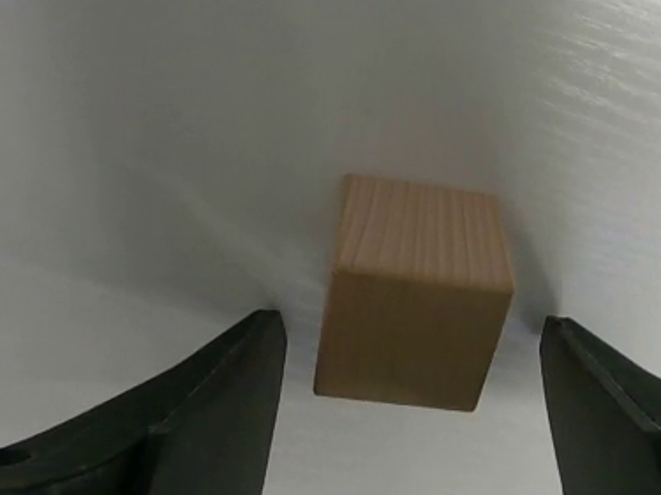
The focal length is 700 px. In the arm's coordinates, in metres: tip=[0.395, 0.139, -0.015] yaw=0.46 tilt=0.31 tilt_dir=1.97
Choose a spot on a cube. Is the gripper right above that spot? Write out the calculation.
Cube: pixel (420, 288)
Spot straight below the gripper: (407, 325)
Error right in the image ≈ 0.003 m
Error up in the image ≈ 0.032 m
Image right, in the arm's axes = (cos(yaw), sin(yaw)) = (cos(0.46), sin(0.46)) = (0.896, 0.444)
Image up, in the arm's axes = (-sin(yaw), cos(yaw)) = (-0.444, 0.896)
Move = error right × image right + error up × image up = 0.003 × (0.896, 0.444) + 0.032 × (-0.444, 0.896) = (-0.012, 0.030) m
Goal = tip + move = (0.395, 0.139) + (-0.012, 0.030) = (0.383, 0.169) m
Length of the move = √((-0.012)² + 0.030²) = 0.032 m
Lined up (within 0.02 m)? 0.032 ≥ 0.02, so no
